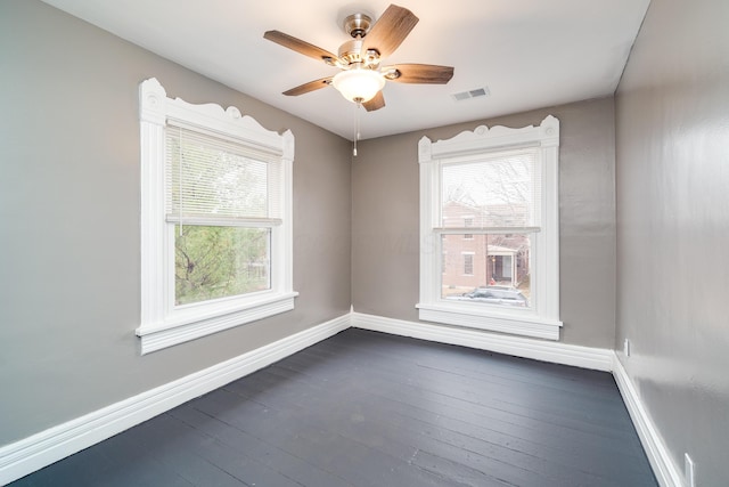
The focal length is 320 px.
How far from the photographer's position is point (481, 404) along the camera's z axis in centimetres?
235

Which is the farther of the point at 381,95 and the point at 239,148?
the point at 239,148

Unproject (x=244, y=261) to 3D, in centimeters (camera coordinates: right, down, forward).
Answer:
(-112, 17, 299)

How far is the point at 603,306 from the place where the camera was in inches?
115

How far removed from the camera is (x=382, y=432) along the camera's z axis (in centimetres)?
202

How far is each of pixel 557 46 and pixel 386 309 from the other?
3062 mm

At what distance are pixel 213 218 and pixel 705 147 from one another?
285 centimetres

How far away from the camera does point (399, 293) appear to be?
3990mm

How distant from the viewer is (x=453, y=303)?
12.2ft

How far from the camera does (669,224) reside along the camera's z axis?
152cm

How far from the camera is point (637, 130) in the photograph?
2.08 meters

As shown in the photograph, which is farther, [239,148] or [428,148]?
[428,148]

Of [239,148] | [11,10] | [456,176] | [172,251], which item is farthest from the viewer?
[456,176]

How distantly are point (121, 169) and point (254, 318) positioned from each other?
156 cm

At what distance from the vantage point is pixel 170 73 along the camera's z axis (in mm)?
2301

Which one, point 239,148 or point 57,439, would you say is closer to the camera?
point 57,439

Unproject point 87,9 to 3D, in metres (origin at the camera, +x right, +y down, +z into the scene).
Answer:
(-1.57, -1.32, 1.82)

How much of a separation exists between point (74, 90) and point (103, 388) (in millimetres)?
1775

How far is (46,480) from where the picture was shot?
164cm

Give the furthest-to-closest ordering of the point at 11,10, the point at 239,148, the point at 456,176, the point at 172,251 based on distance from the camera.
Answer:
the point at 456,176 → the point at 239,148 → the point at 172,251 → the point at 11,10

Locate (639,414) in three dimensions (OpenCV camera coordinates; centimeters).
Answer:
(168, 104, 197)

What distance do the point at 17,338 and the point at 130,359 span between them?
0.58m

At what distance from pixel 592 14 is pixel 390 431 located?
109 inches
